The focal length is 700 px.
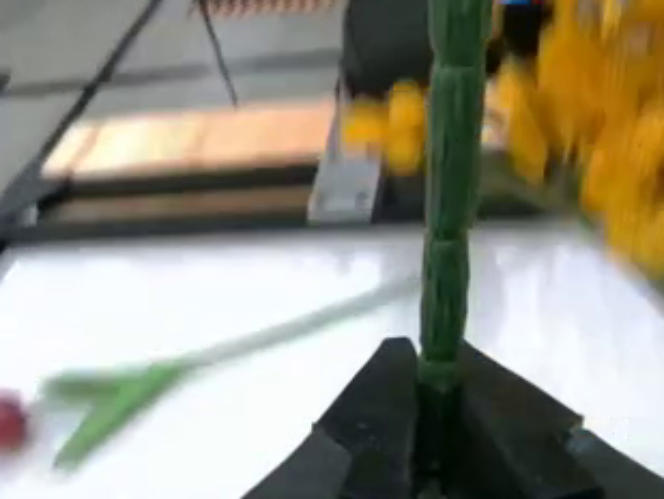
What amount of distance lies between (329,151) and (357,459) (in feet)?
1.666

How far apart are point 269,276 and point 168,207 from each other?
127mm

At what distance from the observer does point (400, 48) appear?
407 mm

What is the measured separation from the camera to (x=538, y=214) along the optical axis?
488mm

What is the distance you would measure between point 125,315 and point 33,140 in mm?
2366

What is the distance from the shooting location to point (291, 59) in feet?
8.404

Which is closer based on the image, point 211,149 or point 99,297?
point 99,297

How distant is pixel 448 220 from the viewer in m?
0.084

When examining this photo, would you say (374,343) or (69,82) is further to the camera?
(69,82)

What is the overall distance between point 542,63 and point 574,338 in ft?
0.898

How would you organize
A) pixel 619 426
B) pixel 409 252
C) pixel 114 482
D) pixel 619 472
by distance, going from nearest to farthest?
pixel 619 472 < pixel 619 426 < pixel 114 482 < pixel 409 252

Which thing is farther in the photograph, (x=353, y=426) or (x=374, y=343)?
(x=374, y=343)

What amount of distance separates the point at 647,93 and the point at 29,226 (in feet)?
1.819

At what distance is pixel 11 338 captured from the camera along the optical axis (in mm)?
532

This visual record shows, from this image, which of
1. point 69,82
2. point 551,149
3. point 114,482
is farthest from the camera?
point 69,82

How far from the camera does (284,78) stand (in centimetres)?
247.5

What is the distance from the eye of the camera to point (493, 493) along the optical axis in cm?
7.4

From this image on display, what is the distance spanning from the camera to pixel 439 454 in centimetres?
9.3

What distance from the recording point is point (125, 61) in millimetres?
2912

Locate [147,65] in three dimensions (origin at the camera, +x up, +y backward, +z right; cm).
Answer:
(74.0, -284.9, -74.2)

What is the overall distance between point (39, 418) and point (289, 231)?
21.7 centimetres

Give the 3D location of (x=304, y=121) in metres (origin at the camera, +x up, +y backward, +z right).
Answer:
(0.115, -0.634, -0.025)

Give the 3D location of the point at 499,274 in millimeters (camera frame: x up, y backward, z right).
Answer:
(-17, -460, 112)
